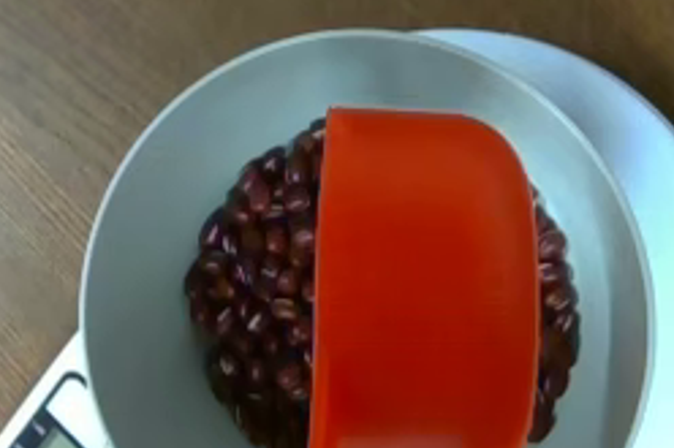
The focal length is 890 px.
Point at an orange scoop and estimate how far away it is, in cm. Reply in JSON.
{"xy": [425, 272], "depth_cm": 11.2}
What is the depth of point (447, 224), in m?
0.116
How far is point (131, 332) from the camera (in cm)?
20.7
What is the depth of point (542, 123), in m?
0.175
